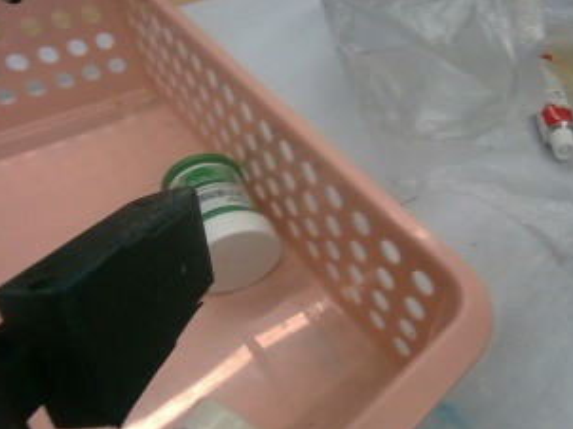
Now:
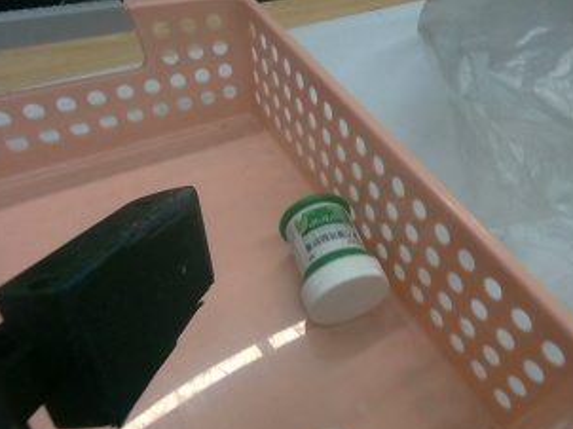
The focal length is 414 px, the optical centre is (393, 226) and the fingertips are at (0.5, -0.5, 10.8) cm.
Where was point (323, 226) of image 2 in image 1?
[202, 186]
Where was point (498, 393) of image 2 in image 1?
[397, 342]
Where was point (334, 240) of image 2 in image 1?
[213, 199]
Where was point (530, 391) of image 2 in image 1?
[418, 331]
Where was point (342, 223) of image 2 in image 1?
[224, 182]
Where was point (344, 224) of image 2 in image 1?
[225, 183]
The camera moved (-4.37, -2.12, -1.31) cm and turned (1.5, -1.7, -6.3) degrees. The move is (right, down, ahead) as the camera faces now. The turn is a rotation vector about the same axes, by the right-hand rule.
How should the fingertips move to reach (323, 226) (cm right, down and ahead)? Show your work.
Same point in image 1: (202, 186)
Lens distortion: small
Corrected for the turn = (202, 186) rotated by (-1.5, 1.7, 6.3) degrees = (222, 178)
Parallax in x = 222 - 323 = -101 px
Pixels from centre = 222 - 393 = -171 px
Depth = (focal length · move right - pixels from centre · move ahead) / parallax = (414 · (-4.37) - (-171) · (-1.31)) / (-101) = (-1809.18 - 224.01) / (-101) = -2033.19 / (-101) = 20.1 cm
Right of the camera = (x - centre x) · depth / focal length = (323 - 393) · 20.1 / 414 = -3.4 cm
Down from the camera = (y - centre y) · depth / focal length = (226 - 226) · 20.1 / 414 = 0.0 cm
From the fingertips = (right, down, depth) - fingertips = (-3.4, 0.0, 20.1) - (0.5, -0.5, 10.8) = (-3.9, 0.5, 9.3) cm
If I closed now, would that point be between the fingertips? no
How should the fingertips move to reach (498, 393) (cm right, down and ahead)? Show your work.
Same point in image 1: (397, 342)
Lens distortion: small
Corrected for the turn = (397, 342) rotated by (-1.5, 1.7, 6.3) degrees = (396, 354)
Parallax in x = 396 - 498 = -102 px
Pixels from centre = 396 - 393 = 3 px
Depth = (focal length · move right - pixels from centre · move ahead) / parallax = (414 · (-4.37) - 3 · (-1.31)) / (-102) = (-1809.18 - (-3.93)) / (-102) = -1805.25 / (-102) = 17.7 cm
Right of the camera = (x - centre x) · depth / focal length = (498 - 393) · 17.7 / 414 = 4.5 cm
Down from the camera = (y - centre y) · depth / focal length = (393 - 226) · 17.7 / 414 = 7.1 cm
From the fingertips = (right, down, depth) - fingertips = (4.5, 7.1, 17.7) - (0.5, -0.5, 10.8) = (4.0, 7.6, 6.9) cm
If I closed now, would that point be between the fingertips? no
